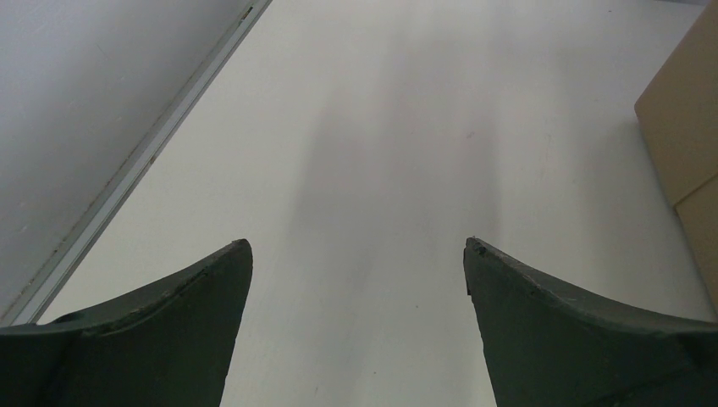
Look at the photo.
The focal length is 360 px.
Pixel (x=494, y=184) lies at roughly 30.3 cm from the camera.
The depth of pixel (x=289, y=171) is 31.1 cm.
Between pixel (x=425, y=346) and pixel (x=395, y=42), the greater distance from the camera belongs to pixel (x=395, y=42).
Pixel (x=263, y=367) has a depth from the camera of 22.9 cm.
